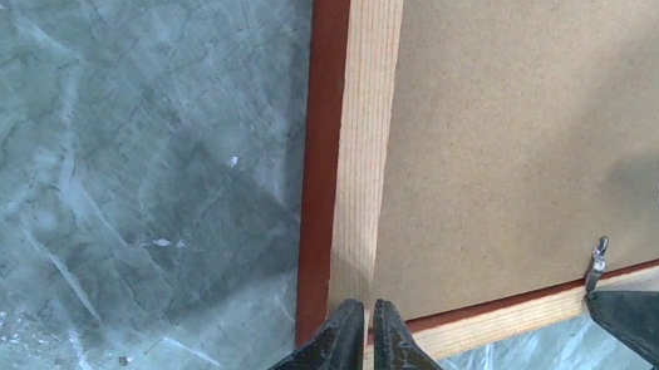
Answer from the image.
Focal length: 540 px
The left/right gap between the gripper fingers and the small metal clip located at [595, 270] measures 90 mm right.
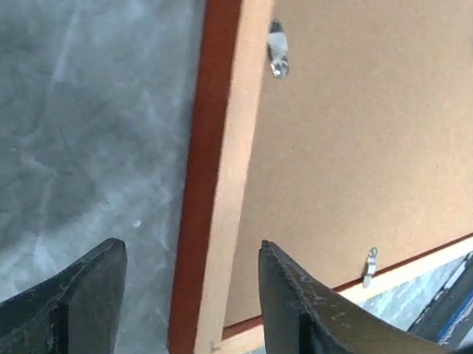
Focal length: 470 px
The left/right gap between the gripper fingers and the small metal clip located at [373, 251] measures 99 mm right.
